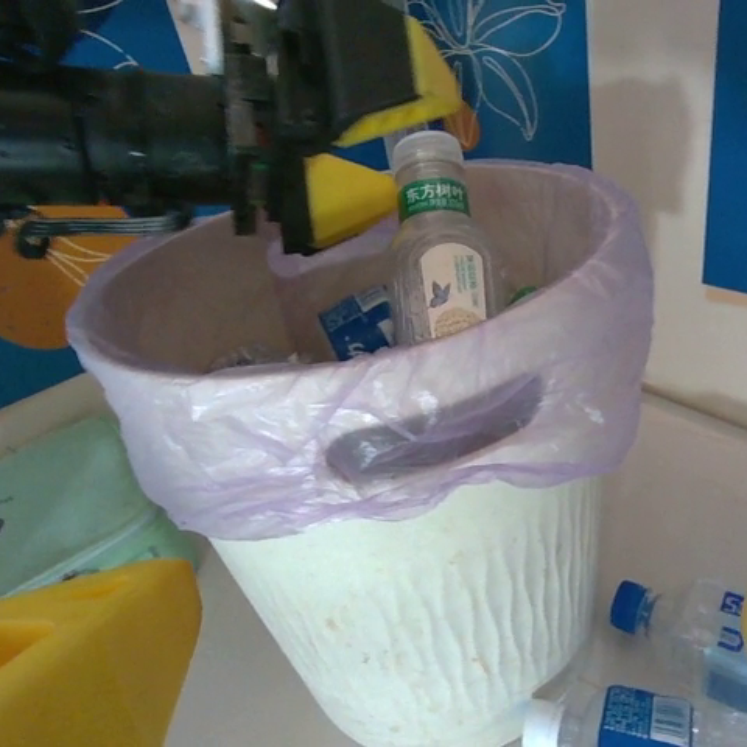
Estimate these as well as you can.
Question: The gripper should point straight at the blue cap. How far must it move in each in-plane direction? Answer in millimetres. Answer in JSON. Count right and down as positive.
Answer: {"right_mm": 106, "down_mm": 242}

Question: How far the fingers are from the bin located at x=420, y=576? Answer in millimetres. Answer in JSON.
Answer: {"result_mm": 195}

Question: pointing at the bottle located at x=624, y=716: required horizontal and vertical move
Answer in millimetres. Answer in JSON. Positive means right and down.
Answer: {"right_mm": 82, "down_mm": 234}

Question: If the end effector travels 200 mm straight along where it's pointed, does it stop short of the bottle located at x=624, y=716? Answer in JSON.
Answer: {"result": false}

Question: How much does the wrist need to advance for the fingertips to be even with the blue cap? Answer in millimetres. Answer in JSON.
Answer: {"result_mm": 222}

